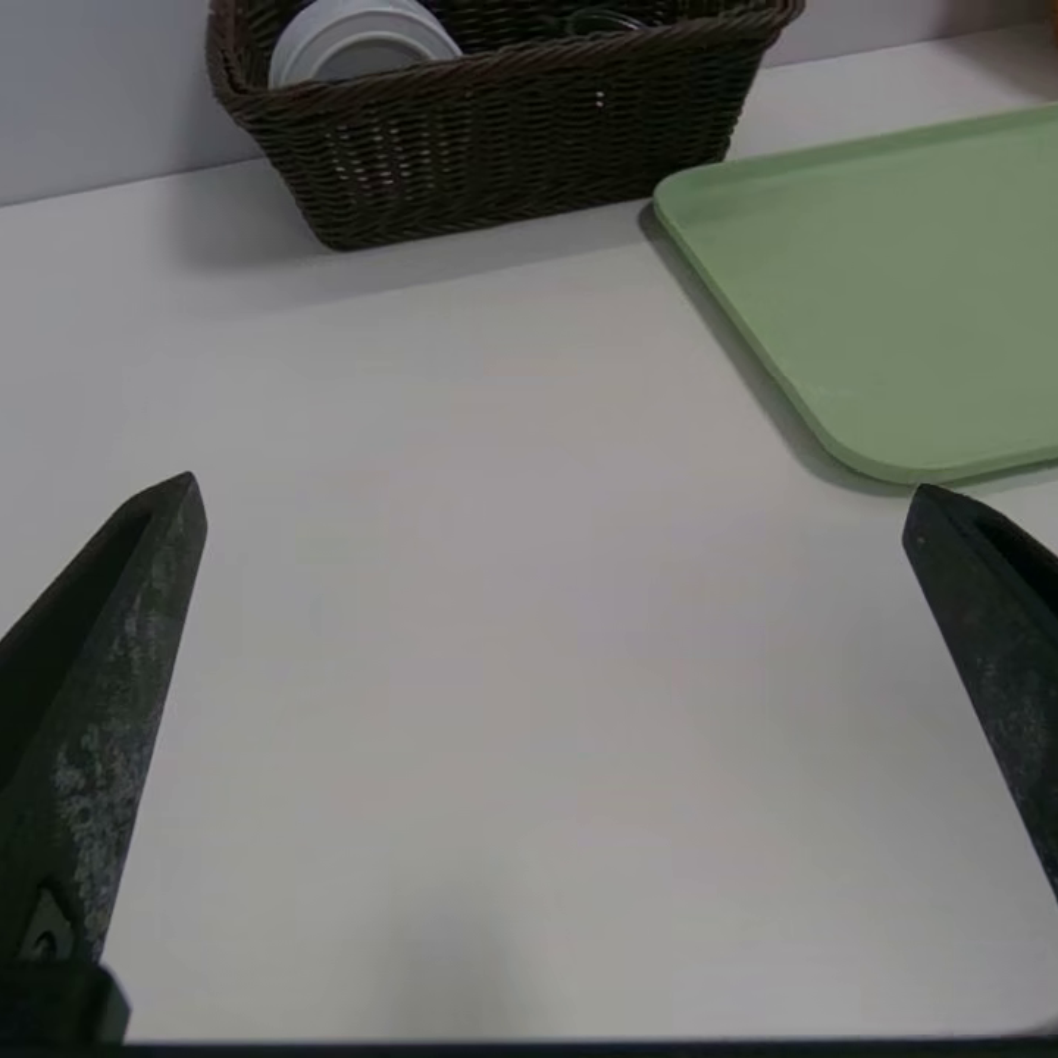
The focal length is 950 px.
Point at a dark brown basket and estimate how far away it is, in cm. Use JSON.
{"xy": [513, 140], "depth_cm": 48.0}
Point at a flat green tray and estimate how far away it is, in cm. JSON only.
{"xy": [1013, 250], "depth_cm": 44.1}
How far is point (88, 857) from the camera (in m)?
0.085
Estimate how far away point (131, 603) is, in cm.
9.7
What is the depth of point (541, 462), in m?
0.376
